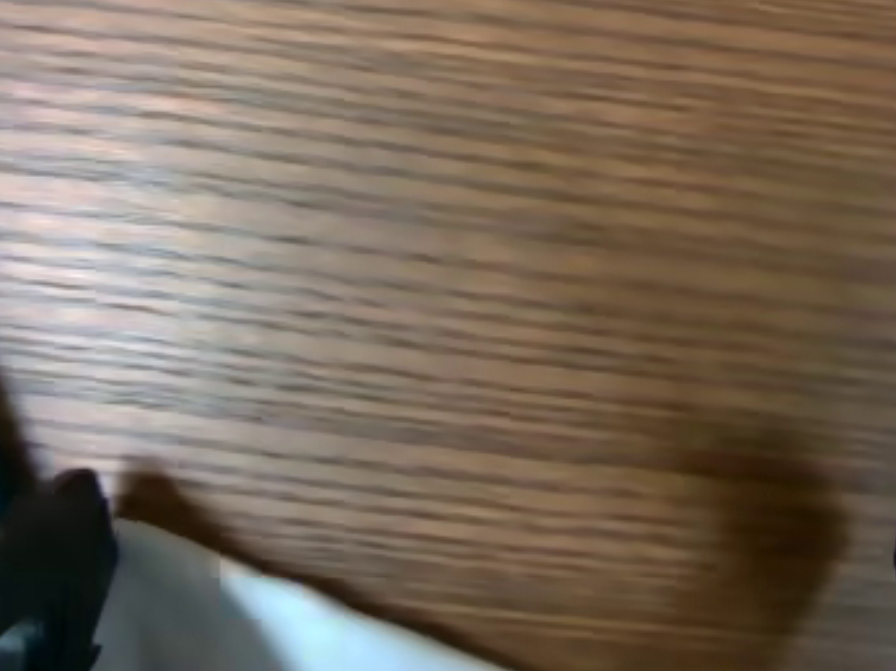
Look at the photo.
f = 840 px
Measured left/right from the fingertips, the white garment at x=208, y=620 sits 0.04 m left.
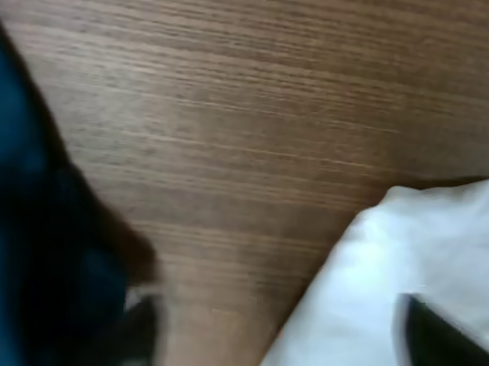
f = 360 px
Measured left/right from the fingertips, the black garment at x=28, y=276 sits 0.09 m left.
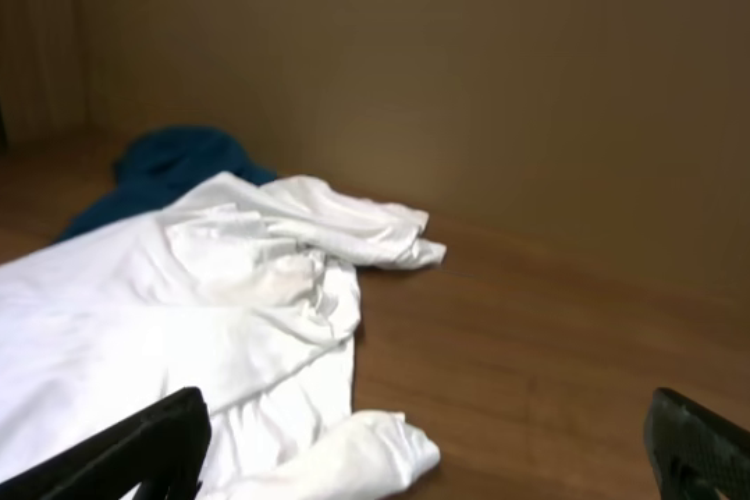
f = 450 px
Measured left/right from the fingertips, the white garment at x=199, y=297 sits 0.18 m left.
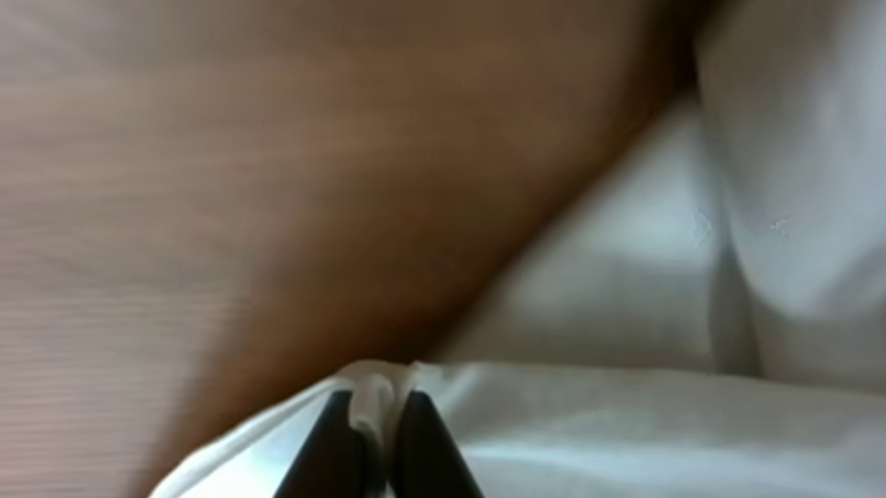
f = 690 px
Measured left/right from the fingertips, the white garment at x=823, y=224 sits 0.09 m right.
